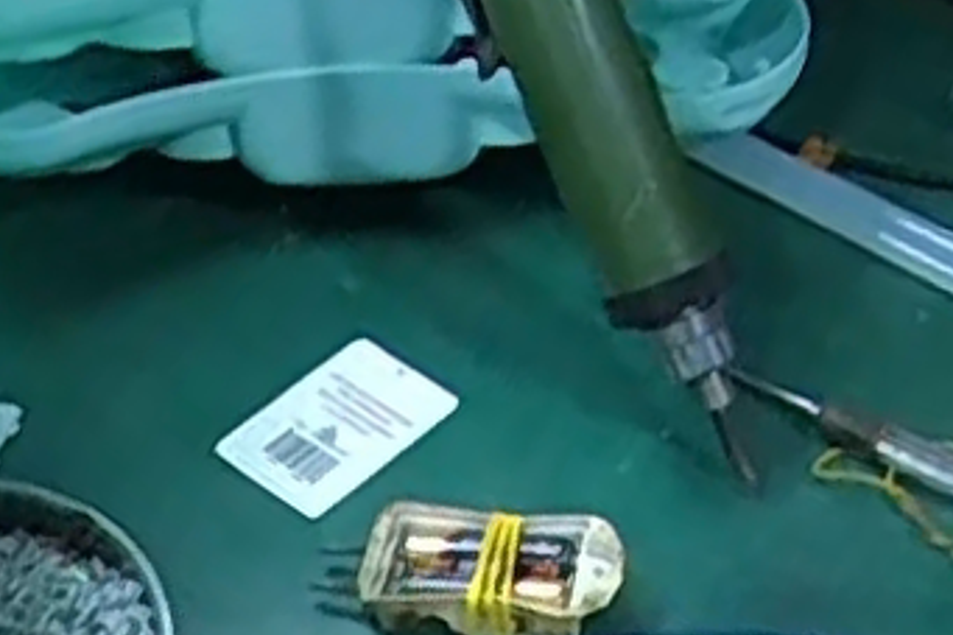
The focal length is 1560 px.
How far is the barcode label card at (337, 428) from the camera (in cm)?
52.8
